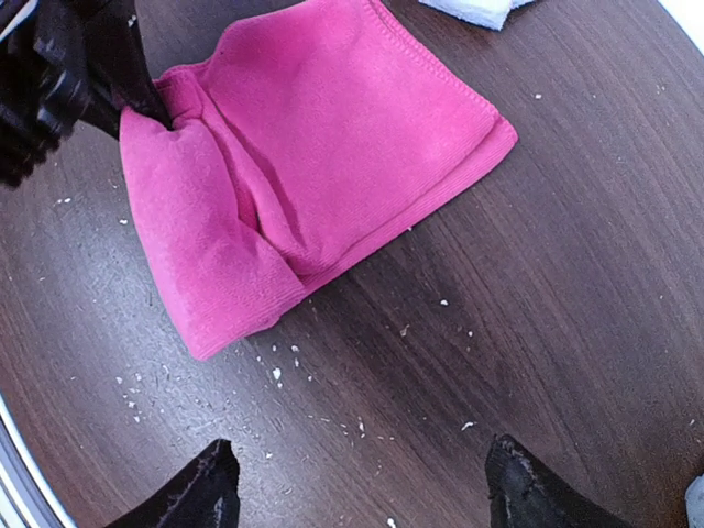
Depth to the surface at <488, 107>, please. 17.5 cm
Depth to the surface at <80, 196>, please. 18.2 cm
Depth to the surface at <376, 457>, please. 17.2 cm
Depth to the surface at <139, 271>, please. 17.9 cm
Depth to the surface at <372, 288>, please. 18.5 cm
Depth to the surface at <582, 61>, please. 21.9 cm
